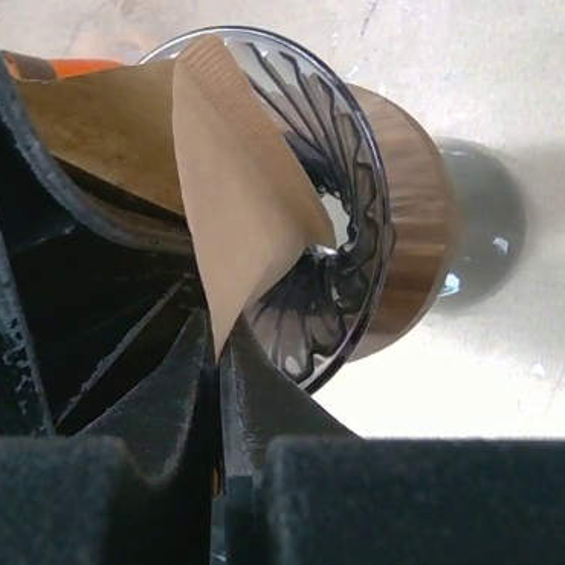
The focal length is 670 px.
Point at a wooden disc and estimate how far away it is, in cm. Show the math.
Position in the image: (425, 206)
Edge pixels: (405, 111), (406, 331)
Size in the image = √((406 − 405)² + (331 − 111)²) = 220 px
Actual size ≈ 7.0 cm
Depth = focal length × actual size / size in the image = 670 × 7.0 / 220 = 21.3 cm
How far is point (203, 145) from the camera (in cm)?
13.8
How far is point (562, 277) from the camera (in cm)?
31.2
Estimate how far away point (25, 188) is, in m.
0.108
